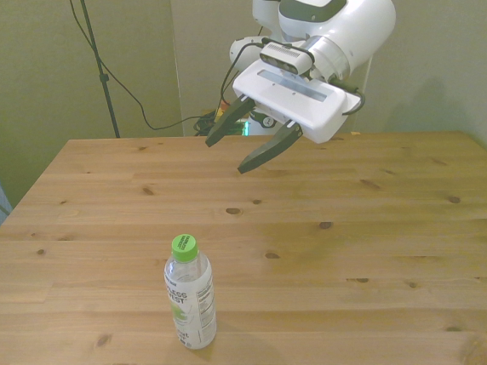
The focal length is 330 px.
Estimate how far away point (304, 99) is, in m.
0.460
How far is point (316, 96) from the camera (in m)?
0.458
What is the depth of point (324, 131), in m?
0.428
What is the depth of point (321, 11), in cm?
49.4
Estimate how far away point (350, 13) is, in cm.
48.7
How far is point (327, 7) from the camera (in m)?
0.494
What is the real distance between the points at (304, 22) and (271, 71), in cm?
8.6
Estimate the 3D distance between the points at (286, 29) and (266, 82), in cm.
10.2
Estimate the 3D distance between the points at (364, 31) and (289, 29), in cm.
11.6
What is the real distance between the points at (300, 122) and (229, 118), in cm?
12.1
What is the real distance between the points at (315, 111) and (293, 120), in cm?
3.1
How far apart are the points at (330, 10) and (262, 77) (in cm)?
13.7
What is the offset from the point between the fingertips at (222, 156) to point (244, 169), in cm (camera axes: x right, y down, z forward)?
3.0, 1.9, -3.3
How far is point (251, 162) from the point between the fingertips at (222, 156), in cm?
5.4
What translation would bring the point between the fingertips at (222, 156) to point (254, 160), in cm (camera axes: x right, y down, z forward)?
4.3, 0.6, -3.6
